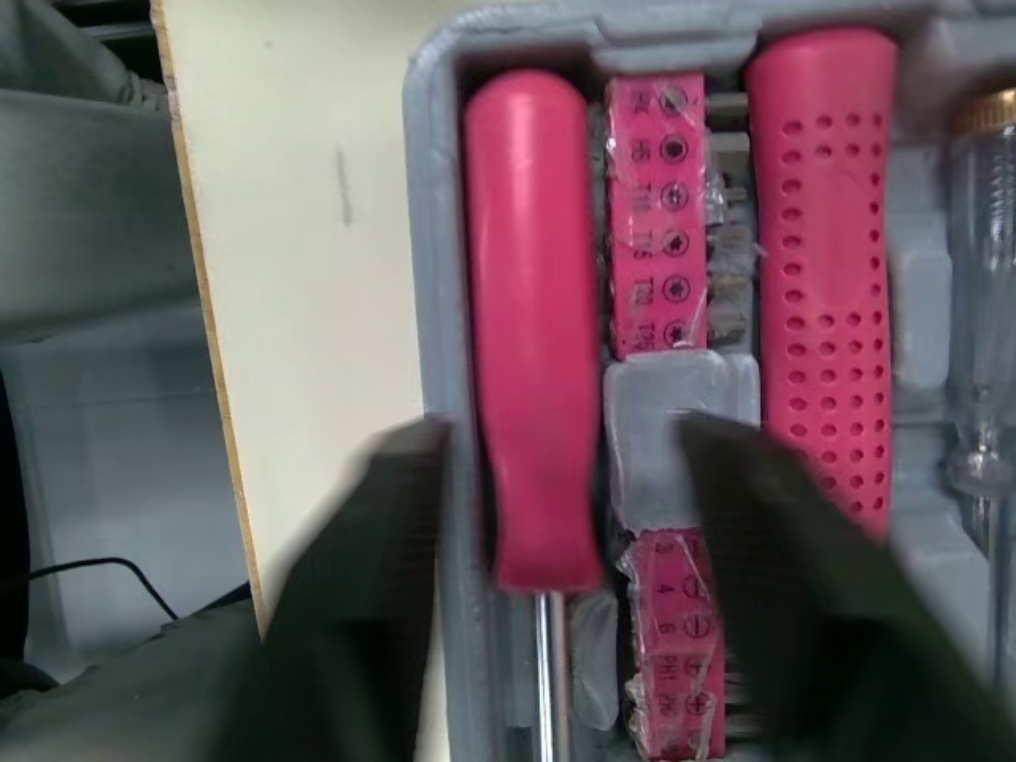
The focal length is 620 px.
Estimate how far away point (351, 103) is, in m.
0.121
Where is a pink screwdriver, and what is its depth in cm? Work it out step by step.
Location: (527, 151)
Opposite edges: (479, 418), (597, 413)
Size in the image = √((597 − 479)² + (418 − 413)²) = 118 px
True size ≈ 2.1 cm
Depth = focal length × true size / size in the image = 620 × 2.1 / 118 = 11.0 cm
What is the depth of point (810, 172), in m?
0.100
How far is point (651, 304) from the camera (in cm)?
10.6
